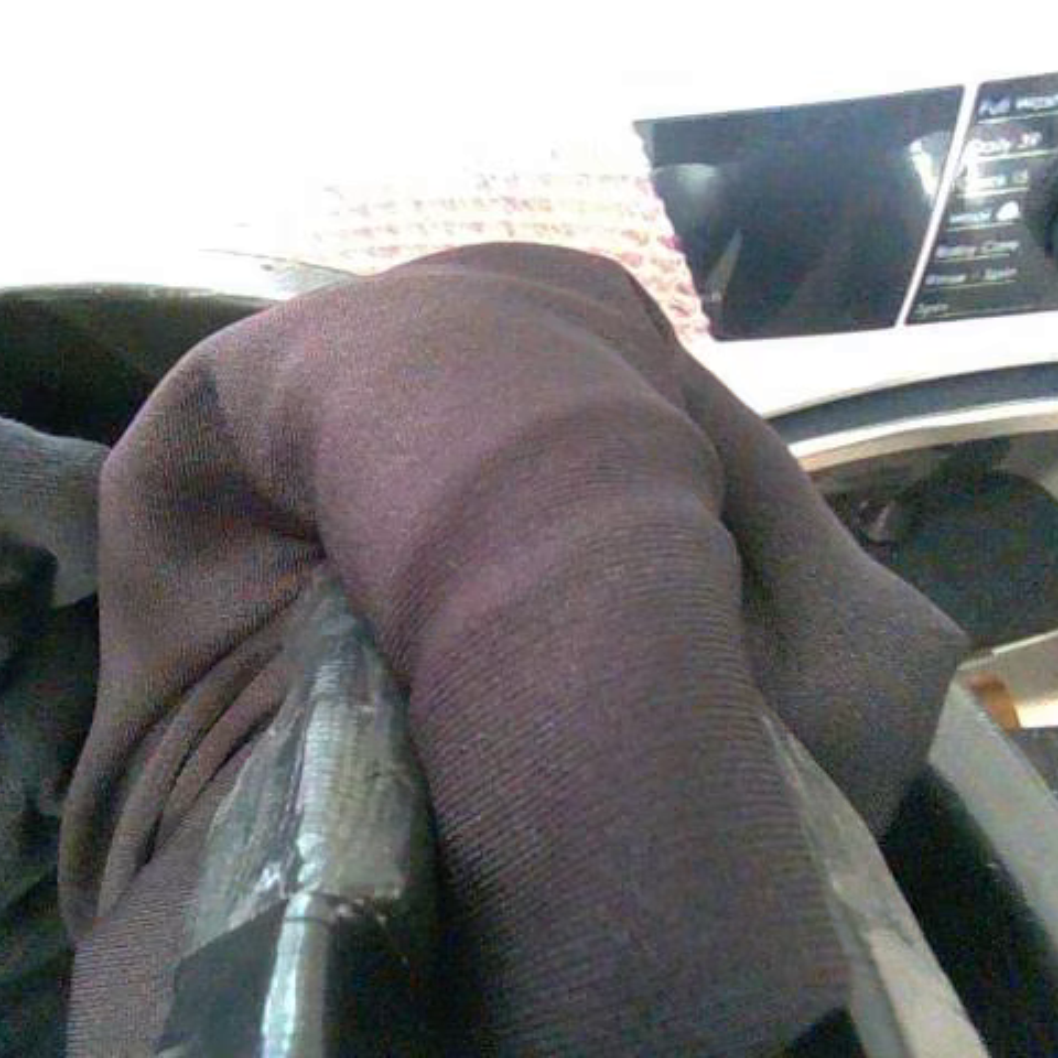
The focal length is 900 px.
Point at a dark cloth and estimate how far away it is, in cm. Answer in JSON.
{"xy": [598, 571], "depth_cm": 6.4}
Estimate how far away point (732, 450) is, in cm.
9.6
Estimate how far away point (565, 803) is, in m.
0.058
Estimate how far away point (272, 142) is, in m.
0.191
